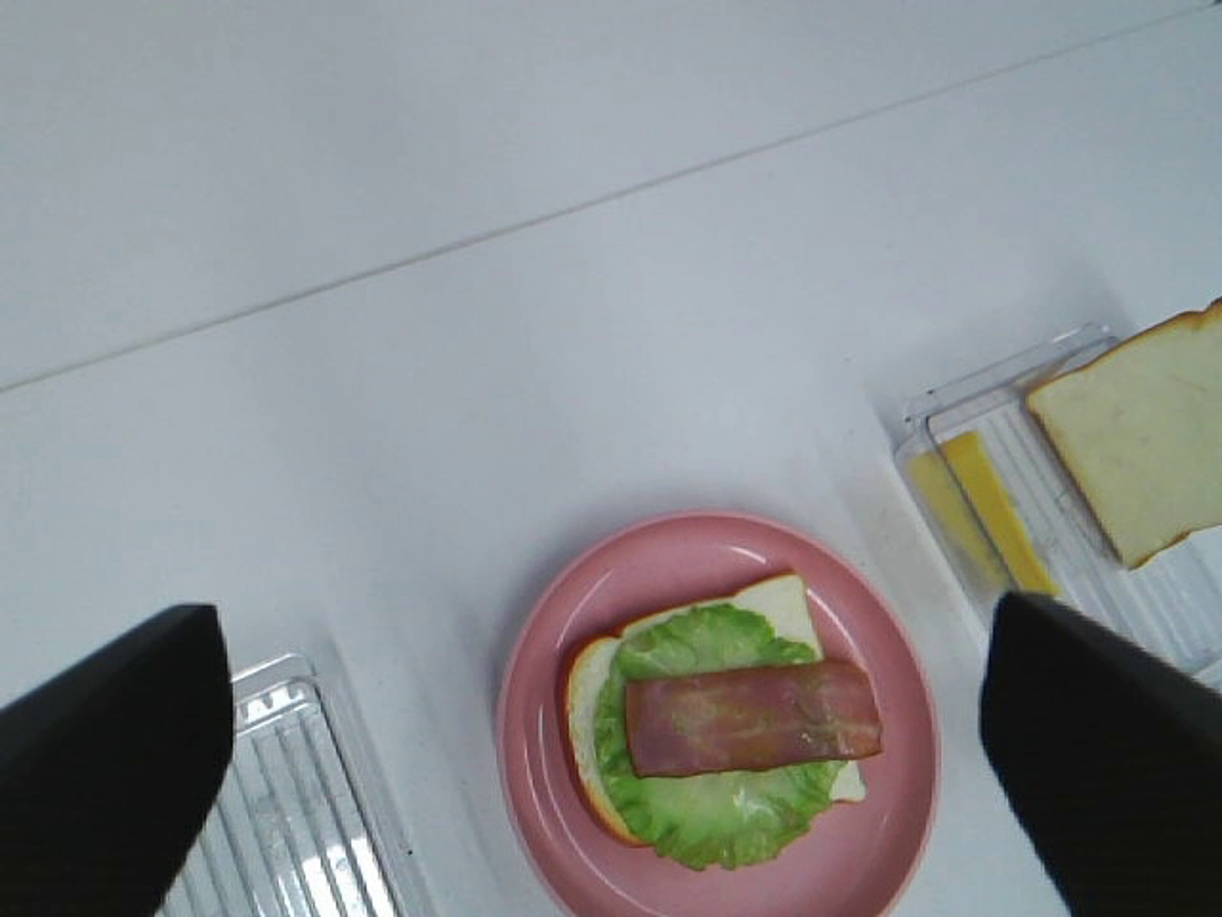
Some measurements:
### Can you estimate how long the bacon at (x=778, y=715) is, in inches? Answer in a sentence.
The actual length of the bacon at (x=778, y=715) is close to 4.9in.

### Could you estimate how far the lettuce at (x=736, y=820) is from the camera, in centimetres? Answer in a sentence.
The range from the camera to the lettuce at (x=736, y=820) is 43.2cm.

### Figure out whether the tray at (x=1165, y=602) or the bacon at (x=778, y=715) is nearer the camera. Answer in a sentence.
The nearer to the camera, of the bacon at (x=778, y=715) and the tray at (x=1165, y=602), is the bacon.

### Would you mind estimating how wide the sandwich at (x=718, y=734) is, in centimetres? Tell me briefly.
The breadth of the sandwich at (x=718, y=734) is about 14.9cm.

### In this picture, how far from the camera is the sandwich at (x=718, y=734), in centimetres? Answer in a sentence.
The range from the camera to the sandwich at (x=718, y=734) is 43.5cm.

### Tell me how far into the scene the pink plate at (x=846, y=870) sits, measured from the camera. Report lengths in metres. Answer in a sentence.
Measured from the camera, the pink plate at (x=846, y=870) is 0.447m away.

